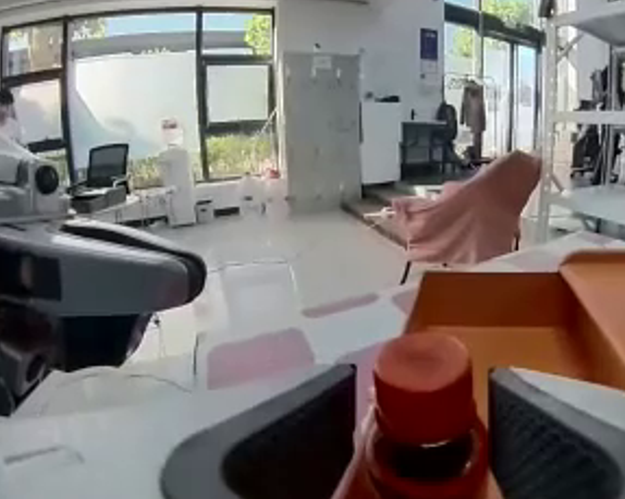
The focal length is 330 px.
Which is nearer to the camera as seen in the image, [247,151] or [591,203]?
[591,203]

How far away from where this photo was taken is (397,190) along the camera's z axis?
3743 millimetres

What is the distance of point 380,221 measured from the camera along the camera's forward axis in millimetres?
3085

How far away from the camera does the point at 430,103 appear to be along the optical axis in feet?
13.671

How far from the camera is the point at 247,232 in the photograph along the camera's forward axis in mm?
3553

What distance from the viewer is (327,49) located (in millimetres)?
3729

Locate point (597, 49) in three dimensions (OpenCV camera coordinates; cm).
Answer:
(507.1, -376.5, 385.9)

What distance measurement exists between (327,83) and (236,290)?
2.502 metres

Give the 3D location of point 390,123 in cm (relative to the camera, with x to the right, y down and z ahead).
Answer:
(90.4, -155.1, 376.8)

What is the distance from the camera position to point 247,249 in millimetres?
3091

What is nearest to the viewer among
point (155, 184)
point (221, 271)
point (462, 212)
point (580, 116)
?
point (580, 116)

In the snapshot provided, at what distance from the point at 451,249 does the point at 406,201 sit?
0.346 m

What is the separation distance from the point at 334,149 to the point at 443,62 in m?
2.199

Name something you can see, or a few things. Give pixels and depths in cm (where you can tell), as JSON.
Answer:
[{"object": "orange box", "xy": [499, 310], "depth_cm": 24.8}, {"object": "small bottle", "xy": [427, 495]}]

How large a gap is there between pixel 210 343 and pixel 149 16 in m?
4.738

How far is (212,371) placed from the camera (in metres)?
0.274

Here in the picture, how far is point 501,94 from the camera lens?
14.512 ft

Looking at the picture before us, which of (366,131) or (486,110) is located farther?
(486,110)
